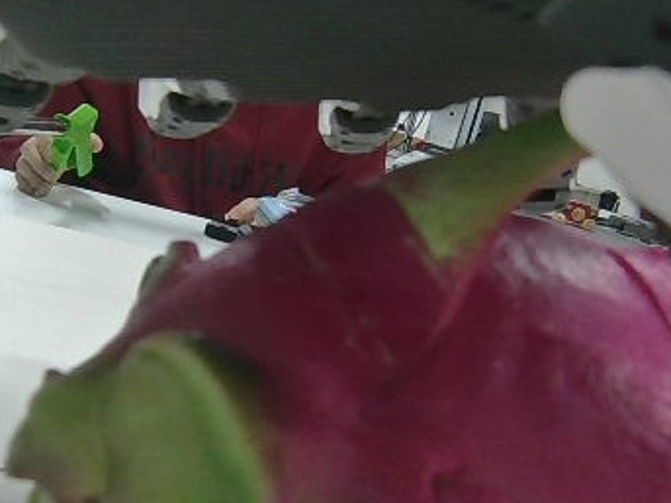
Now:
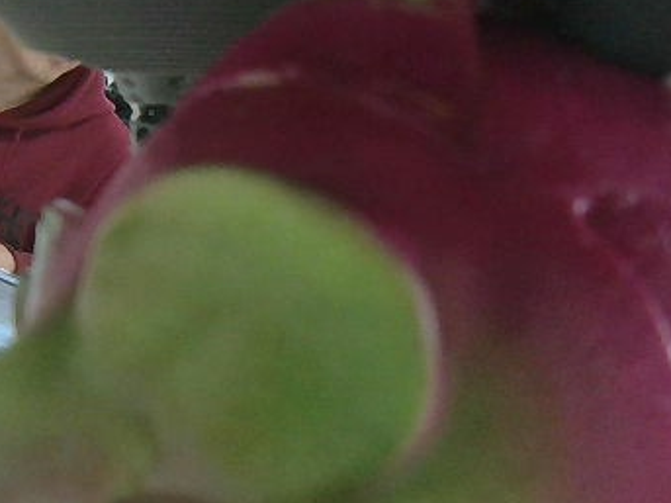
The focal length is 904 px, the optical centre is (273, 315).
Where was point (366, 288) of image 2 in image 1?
moved
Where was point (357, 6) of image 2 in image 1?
moved
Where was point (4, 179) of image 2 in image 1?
[264, 139]
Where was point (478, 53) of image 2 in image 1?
moved
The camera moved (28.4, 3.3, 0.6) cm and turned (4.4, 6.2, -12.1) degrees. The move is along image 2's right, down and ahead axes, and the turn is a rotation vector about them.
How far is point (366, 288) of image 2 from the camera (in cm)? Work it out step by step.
Match in image 1: it moved, so can't triangulate
Depth ≈ 6.7 cm
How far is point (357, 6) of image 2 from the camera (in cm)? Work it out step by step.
Match in image 1: it moved, so can't triangulate
Depth ≈ 7.5 cm
